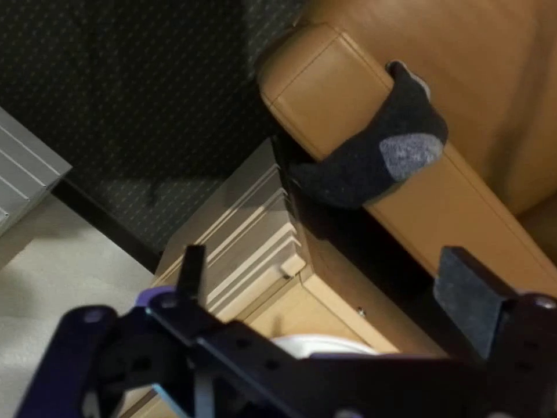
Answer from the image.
The spot at (425, 110) is less than 70 cm from camera, true? (yes/no) yes
What is the depth value of the spot at (325, 348), in cm? Looks like 46.7 cm.
The spot at (172, 144) is how far from the camera, in cm? Around 117.3 cm.
Can you tell how far the spot at (477, 199) is from the camera, in cm? 47.9 cm from the camera.
What distance separates the spot at (79, 284) from the camera, in cm? 92.5 cm from the camera.
In terms of distance from the camera, does the spot at (187, 335) exceed the spot at (265, 31)? (yes/no) no
How far off is the spot at (172, 144) from the spot at (79, 284), in cm? Around 45.3 cm, point to point.
